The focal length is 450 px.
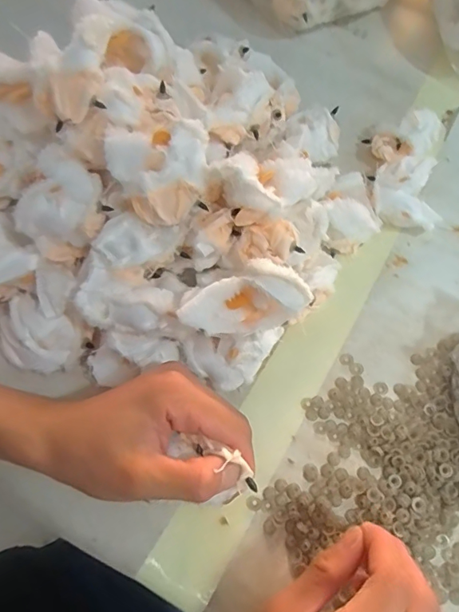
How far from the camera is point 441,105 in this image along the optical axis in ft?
1.410

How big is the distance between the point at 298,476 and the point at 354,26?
0.441 meters

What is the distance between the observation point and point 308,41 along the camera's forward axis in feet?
1.466

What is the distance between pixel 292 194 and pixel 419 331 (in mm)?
151

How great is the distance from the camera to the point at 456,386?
0.325m

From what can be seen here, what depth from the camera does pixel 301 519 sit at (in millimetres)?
303

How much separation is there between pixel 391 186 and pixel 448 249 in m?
0.077

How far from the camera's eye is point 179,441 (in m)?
0.268

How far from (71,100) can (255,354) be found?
202 millimetres

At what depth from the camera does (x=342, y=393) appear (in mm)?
331

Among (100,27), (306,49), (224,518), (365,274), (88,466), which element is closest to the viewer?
(88,466)

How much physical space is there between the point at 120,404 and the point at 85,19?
0.761 feet

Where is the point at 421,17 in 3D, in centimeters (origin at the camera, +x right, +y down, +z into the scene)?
(20.7, -31.2, 47.5)

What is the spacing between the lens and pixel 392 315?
14.01 inches

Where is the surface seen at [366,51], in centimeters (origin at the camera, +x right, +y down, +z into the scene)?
(13.9, -25.8, 44.9)

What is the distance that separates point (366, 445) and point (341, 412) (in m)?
0.028

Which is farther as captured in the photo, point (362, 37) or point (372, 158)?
point (362, 37)

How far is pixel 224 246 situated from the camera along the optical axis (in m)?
0.315

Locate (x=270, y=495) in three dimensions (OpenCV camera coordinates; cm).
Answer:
(2.8, 12.9, 31.0)

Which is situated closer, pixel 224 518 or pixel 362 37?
pixel 224 518

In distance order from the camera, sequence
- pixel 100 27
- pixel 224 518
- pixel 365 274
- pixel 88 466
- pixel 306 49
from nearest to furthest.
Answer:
pixel 88 466, pixel 100 27, pixel 224 518, pixel 365 274, pixel 306 49

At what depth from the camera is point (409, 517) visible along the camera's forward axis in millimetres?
297

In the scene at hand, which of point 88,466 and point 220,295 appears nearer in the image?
point 88,466
